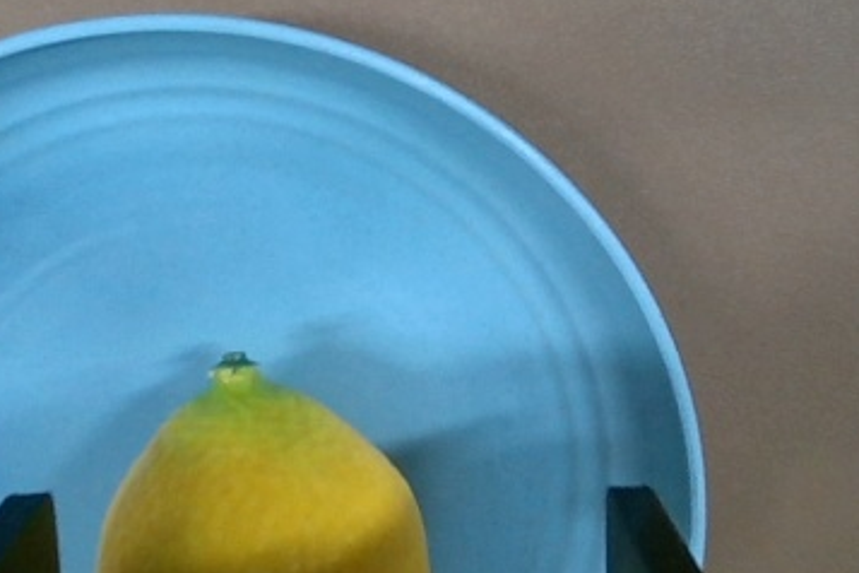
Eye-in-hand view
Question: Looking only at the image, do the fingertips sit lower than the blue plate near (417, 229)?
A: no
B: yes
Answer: B: yes

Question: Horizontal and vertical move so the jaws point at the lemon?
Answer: Left by 1.0 cm; down by 0.1 cm.

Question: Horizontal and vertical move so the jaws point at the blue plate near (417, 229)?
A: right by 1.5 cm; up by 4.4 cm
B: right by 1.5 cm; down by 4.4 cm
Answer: A: right by 1.5 cm; up by 4.4 cm

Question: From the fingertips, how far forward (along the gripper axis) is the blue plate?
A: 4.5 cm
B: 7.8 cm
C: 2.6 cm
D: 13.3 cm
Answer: C: 2.6 cm

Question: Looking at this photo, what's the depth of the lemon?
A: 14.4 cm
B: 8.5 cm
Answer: A: 14.4 cm

